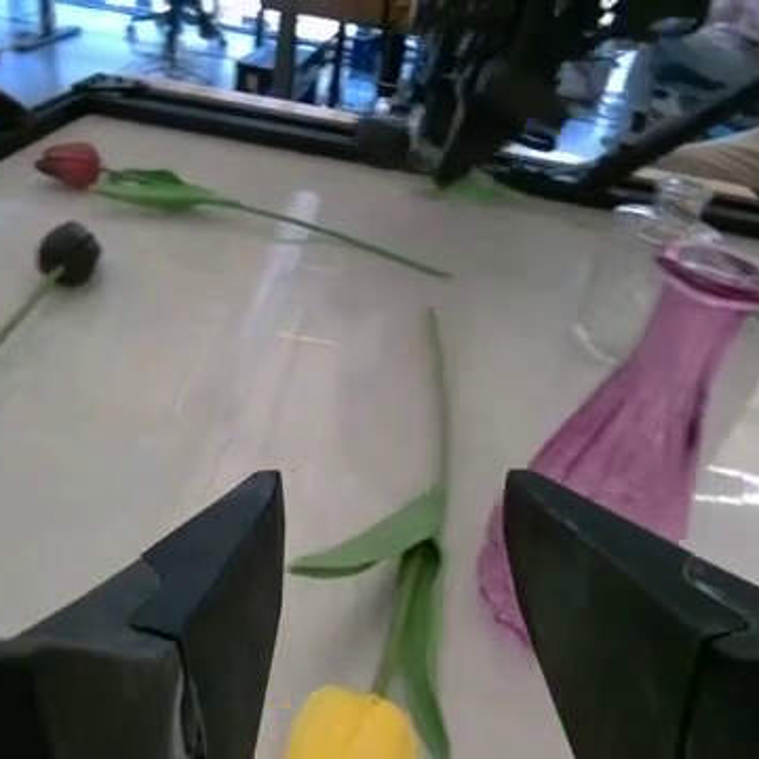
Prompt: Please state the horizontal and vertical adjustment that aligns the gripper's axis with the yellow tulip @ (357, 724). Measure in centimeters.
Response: 0.3 cm left, then 10.0 cm down

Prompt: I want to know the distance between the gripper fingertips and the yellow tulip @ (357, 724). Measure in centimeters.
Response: 11.3 cm

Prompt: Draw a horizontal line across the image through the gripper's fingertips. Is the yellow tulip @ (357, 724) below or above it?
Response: below

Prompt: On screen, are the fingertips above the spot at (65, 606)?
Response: yes

